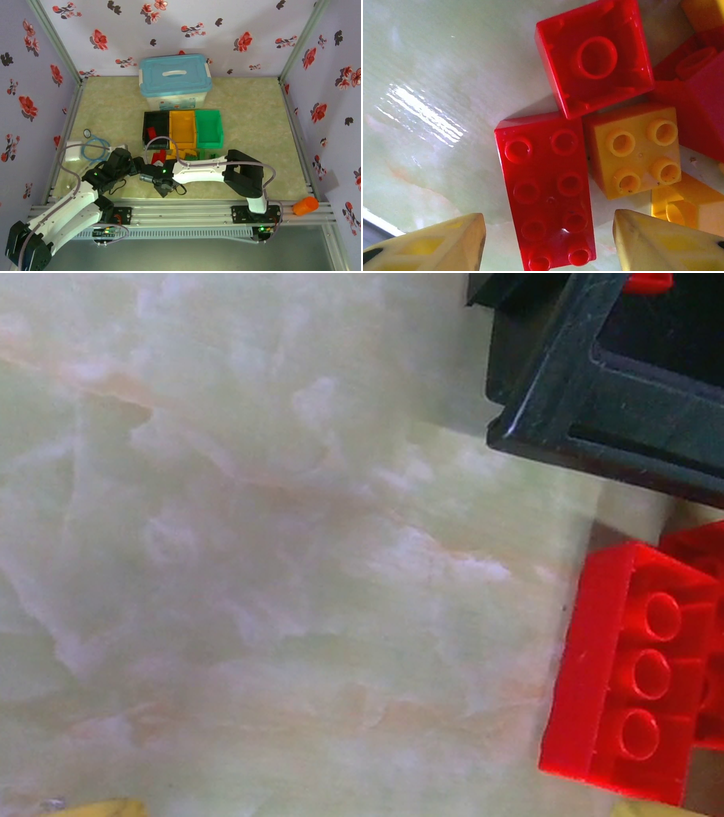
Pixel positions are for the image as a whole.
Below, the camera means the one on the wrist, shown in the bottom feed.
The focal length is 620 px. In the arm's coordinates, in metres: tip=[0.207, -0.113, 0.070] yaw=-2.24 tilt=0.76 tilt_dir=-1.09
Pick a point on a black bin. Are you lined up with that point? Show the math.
Black bin: at (686, 392)
Where the gripper would land if it went straight down: (288, 759)
Gap right in the picture ~ 0.082 m
Gap up in the picture ~ 0.088 m
Picture right, in the arm's axes = (cos(yaw), sin(yaw)) = (cos(-2.24), sin(-2.24)) = (-0.620, -0.784)
Picture up, in the arm's axes = (-sin(yaw), cos(yaw)) = (0.784, -0.620)
Move = gap right * picture right + gap up * picture up = 0.082 * (-0.620, -0.784) + 0.088 * (0.784, -0.620) = (0.018, -0.119) m
Target = tip + move = (0.207, -0.113) + (0.018, -0.119) = (0.225, -0.232) m
Distance to move = sqrt(0.018**2 + (-0.119)**2) = 0.120 m
Lined up (within 0.02 m)? 0.120 >= 0.02, so no
